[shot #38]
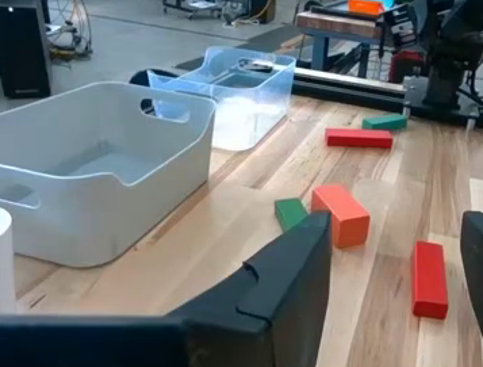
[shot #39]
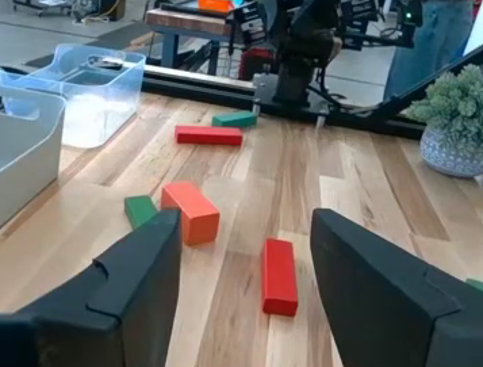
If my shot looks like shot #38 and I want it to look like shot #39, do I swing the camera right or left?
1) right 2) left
1)
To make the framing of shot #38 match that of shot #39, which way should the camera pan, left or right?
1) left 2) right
2)
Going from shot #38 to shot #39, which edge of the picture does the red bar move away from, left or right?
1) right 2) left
1)
